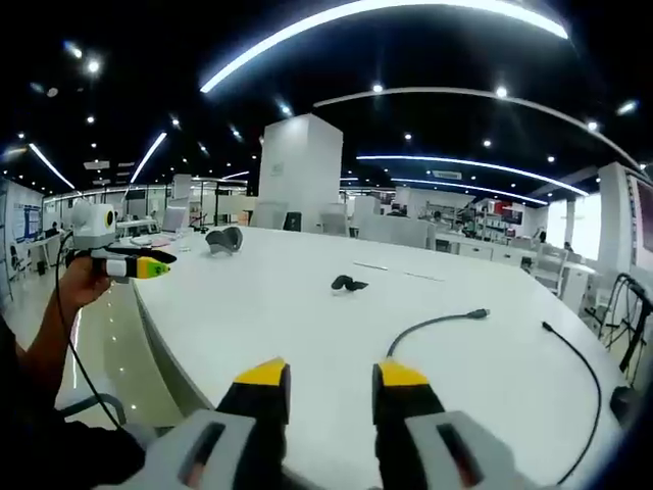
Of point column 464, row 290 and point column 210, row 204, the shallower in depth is point column 464, row 290.
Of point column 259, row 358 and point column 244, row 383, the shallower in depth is point column 244, row 383.
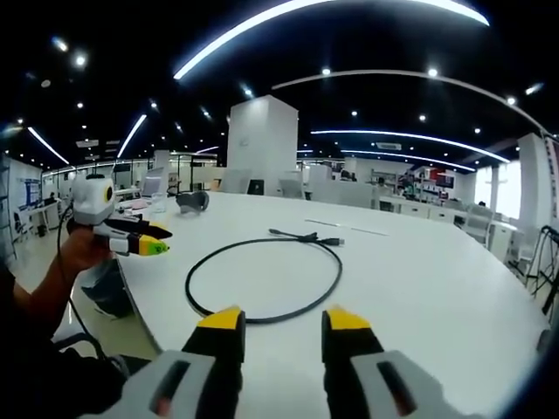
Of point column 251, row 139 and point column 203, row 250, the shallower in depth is point column 203, row 250.
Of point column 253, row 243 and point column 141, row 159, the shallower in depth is point column 253, row 243.
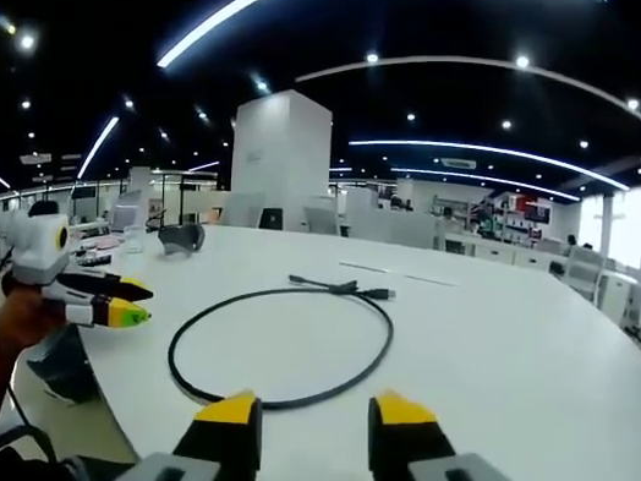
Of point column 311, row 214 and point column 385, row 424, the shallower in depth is point column 385, row 424.
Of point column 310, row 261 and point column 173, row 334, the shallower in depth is point column 173, row 334.
